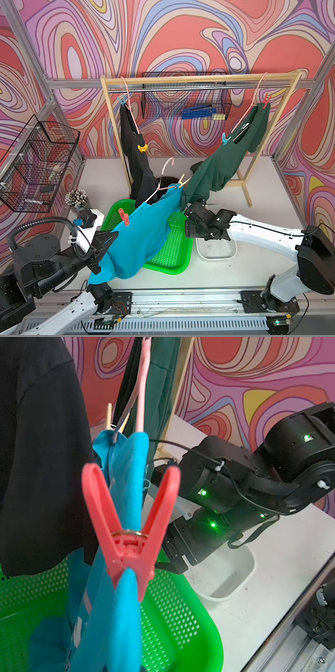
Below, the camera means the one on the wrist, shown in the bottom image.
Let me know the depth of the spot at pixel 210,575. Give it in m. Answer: ~0.574 m
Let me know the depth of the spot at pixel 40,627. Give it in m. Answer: ~0.390 m
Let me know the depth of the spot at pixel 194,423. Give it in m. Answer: ~1.071 m
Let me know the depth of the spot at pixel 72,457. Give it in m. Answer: ~0.247 m
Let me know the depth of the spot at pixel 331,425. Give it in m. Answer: ~0.320 m
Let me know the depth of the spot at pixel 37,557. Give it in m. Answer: ~0.292 m
